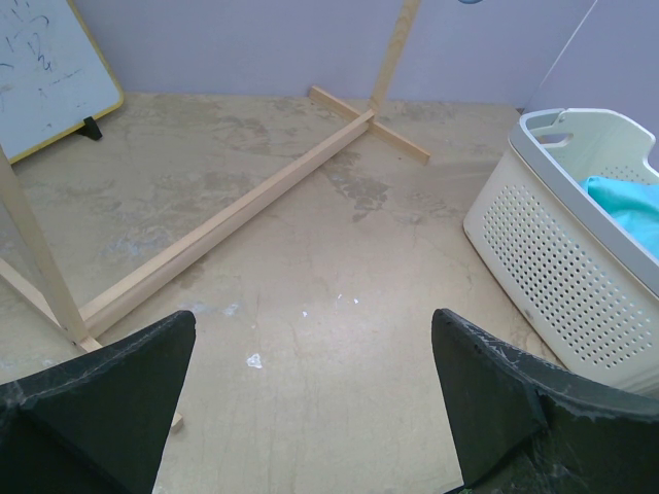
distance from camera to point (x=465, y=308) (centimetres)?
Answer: around 55.3 centimetres
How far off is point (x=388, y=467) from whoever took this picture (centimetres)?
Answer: around 39.9 centimetres
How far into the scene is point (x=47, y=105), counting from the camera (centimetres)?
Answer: around 53.1 centimetres
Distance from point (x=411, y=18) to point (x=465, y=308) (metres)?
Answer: around 0.447 metres
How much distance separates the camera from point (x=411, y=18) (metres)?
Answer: around 0.612 metres
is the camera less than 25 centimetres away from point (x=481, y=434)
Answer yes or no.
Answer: yes
